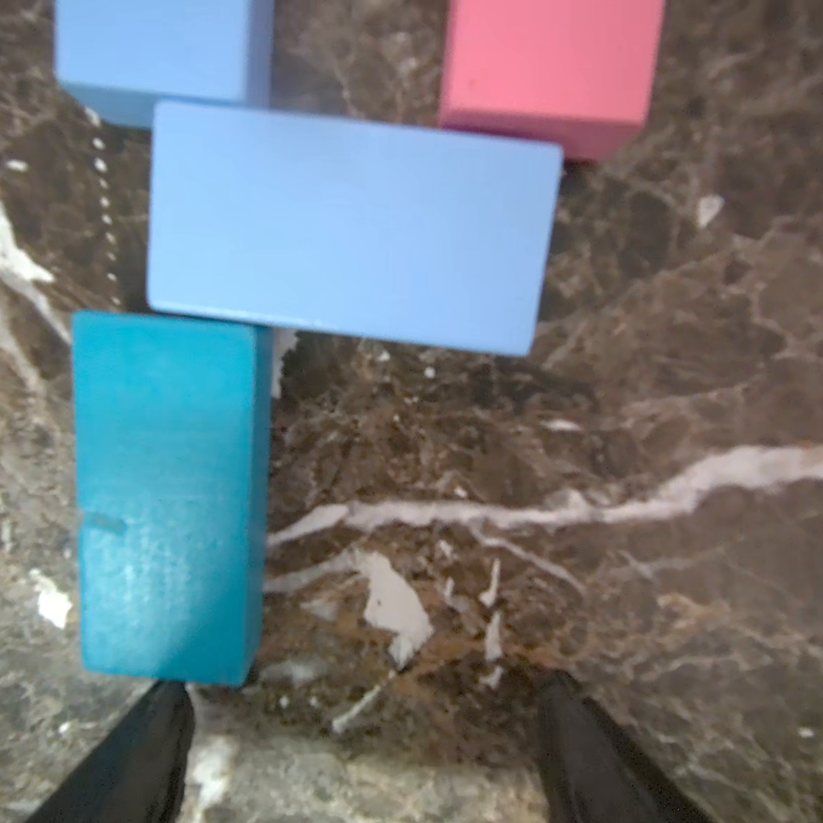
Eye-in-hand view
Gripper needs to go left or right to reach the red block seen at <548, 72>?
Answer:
right
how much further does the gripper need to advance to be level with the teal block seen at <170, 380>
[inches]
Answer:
0.4
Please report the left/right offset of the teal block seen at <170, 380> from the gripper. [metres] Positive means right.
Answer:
-0.032
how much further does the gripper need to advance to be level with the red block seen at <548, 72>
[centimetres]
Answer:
1.9
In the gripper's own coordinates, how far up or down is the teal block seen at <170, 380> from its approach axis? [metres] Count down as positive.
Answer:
-0.060
